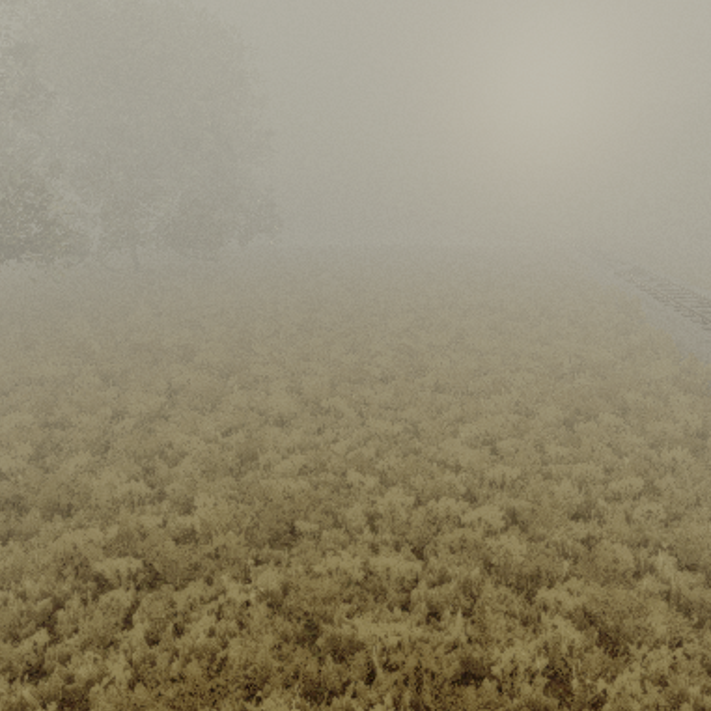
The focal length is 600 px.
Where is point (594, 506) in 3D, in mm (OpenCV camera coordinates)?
(4054, 2571, 9607)

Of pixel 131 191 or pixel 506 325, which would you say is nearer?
pixel 506 325

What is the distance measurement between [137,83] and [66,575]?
103 ft

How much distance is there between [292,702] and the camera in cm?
571

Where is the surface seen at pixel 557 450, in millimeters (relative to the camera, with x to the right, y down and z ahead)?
(3912, 1860, 11107)

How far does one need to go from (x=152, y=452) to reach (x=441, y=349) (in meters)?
10.3

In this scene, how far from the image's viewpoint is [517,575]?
25.2ft

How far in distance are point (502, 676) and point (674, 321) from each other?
19.9m

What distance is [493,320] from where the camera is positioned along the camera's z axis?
23.3 m

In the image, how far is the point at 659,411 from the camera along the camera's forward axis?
12.4m

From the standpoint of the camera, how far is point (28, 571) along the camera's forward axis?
318 inches

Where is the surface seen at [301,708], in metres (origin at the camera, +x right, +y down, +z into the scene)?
(-0.52, 3.48, 5.68)

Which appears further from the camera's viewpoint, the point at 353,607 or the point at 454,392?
the point at 454,392

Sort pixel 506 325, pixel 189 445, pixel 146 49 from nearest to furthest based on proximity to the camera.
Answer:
pixel 189 445 → pixel 506 325 → pixel 146 49

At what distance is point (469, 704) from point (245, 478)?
6.08m

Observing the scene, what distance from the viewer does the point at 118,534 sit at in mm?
8605

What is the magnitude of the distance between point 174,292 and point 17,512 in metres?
21.6

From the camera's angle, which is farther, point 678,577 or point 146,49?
point 146,49

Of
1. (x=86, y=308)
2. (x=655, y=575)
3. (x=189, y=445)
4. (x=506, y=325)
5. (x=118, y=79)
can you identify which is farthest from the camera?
(x=118, y=79)

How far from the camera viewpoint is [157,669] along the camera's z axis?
6.27 meters
